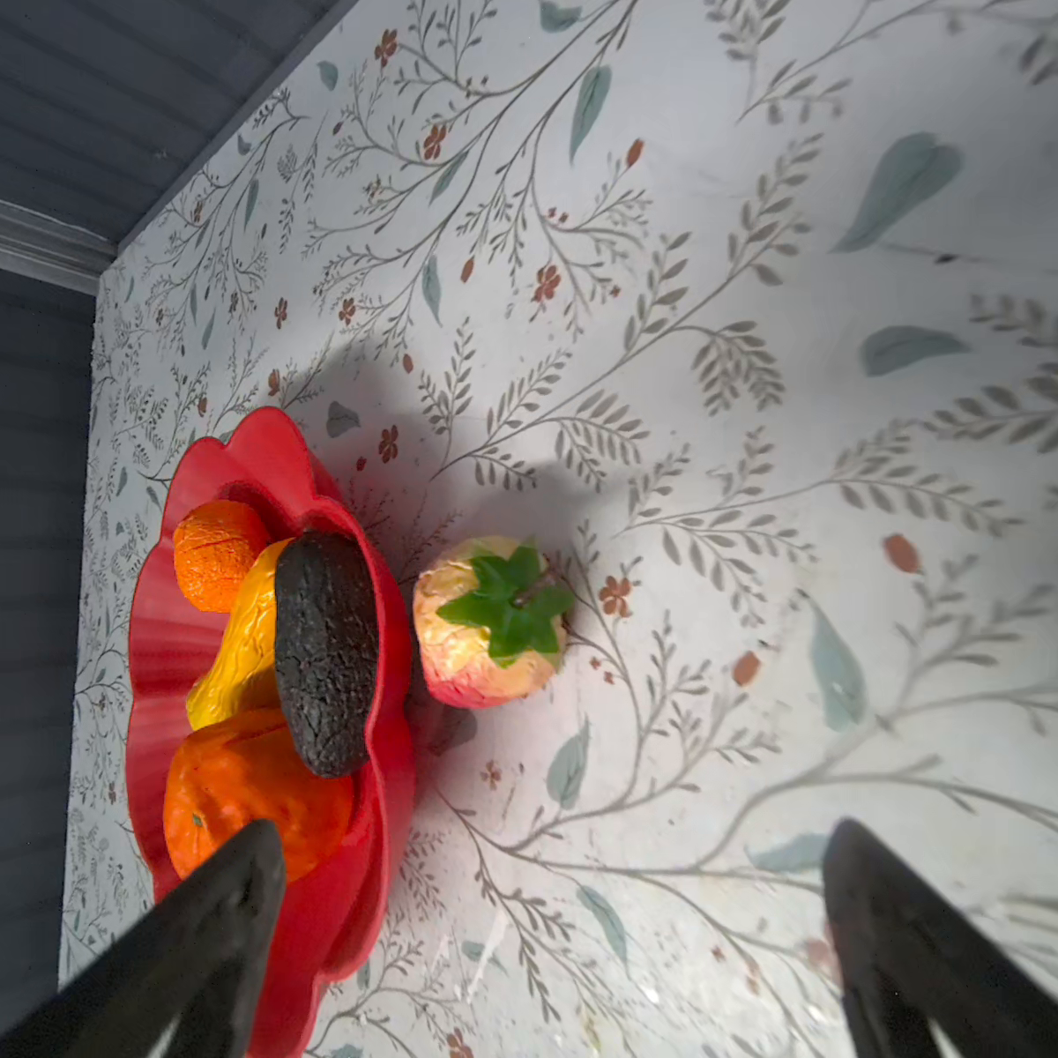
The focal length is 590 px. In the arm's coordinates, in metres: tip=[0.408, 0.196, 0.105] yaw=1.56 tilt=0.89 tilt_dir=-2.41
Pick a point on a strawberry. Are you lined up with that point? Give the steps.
Strawberry: pixel (486, 623)
Where the gripper would land if lowered vertically: (759, 746)
Gap right in the image ≈ -0.063 m
Gap up in the image ≈ 0.032 m
Image right, in the arm's axes = (cos(yaw), sin(yaw)) = (cos(1.56), sin(1.56)) = (0.011, 1.000)
Image up, in the arm's axes = (-sin(yaw), cos(yaw)) = (-1.000, 0.011)
Move = gap right × image right + gap up × image up = -0.063 × (0.011, 1.000) + 0.032 × (-1.000, 0.011) = (-0.033, -0.063) m
Target = tip + move = (0.408, 0.196) + (-0.033, -0.063) = (0.375, 0.133) m
Distance to move = √((-0.033)² + (-0.063)²) = 0.071 m
Lined up (within 0.02 m)? 0.071 ≥ 0.02, so no
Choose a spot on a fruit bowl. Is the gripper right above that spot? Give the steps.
Fruit bowl: pixel (252, 447)
Where the gripper would land if lowered vertically: (759, 746)
Gap right in the image ≈ -0.212 m
Gap up in the image ≈ 0.105 m
Image right, in the arm's axes = (cos(yaw), sin(yaw)) = (cos(1.56), sin(1.56)) = (0.011, 1.000)
Image up, in the arm's axes = (-sin(yaw), cos(yaw)) = (-1.000, 0.011)
Move = gap right × image right + gap up × image up = -0.212 × (0.011, 1.000) + 0.105 × (-1.000, 0.011) = (-0.107, -0.211) m
Target = tip + move = (0.408, 0.196) + (-0.107, -0.211) = (0.301, -0.015) m
Distance to move = √((-0.107)² + (-0.211)²) = 0.237 m
Lined up (within 0.02 m)? 0.237 ≥ 0.02, so no
